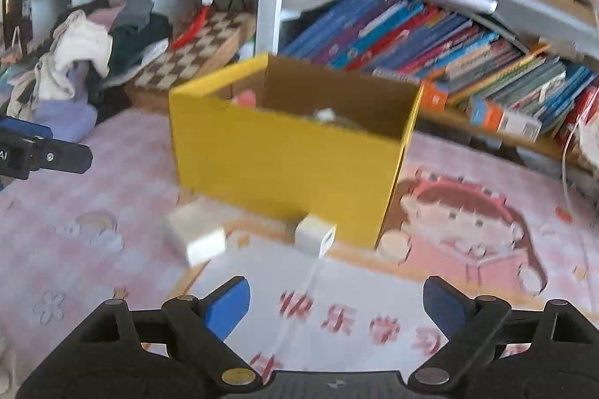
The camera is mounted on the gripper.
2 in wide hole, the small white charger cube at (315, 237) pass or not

Yes

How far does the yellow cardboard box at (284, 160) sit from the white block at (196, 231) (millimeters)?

101

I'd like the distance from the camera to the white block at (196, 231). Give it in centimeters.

27.0

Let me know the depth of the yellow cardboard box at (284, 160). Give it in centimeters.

28.9

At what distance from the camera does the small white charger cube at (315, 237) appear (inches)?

11.6

